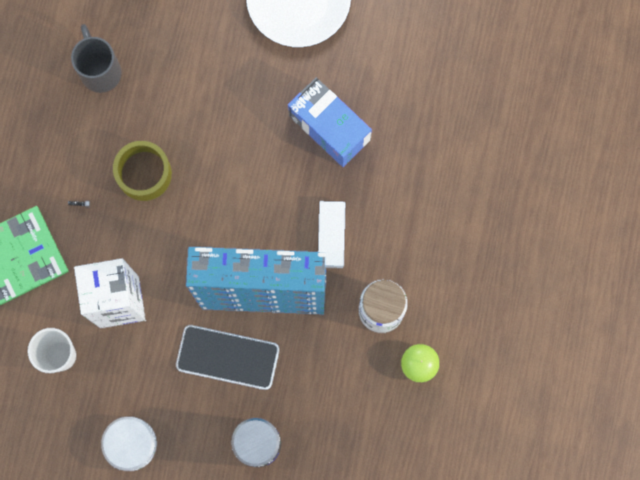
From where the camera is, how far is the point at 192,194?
7.968 feet

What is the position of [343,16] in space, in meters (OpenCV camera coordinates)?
(0.040, -0.376, 2.455)

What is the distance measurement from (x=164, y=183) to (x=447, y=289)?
1.628 ft

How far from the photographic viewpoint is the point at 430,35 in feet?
8.114

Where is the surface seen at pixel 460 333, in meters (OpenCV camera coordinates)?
(0.230, 0.153, 2.388)

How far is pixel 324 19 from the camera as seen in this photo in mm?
2472

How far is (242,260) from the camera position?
83.61 inches

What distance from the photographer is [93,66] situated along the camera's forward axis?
246.2 centimetres

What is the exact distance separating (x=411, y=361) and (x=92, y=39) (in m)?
0.738

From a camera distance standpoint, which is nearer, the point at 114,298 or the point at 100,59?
the point at 114,298

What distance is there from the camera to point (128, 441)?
232.6 centimetres

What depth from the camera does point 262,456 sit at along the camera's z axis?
7.371 feet

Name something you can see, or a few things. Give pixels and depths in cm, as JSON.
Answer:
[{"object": "block", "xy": [332, 233], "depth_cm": 239.0}, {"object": "box", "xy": [109, 293], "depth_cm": 220.6}]

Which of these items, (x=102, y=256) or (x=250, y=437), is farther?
(x=102, y=256)

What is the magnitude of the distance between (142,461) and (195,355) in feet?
0.625

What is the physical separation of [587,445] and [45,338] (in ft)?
2.916

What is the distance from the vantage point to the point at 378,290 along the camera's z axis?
2.279 meters
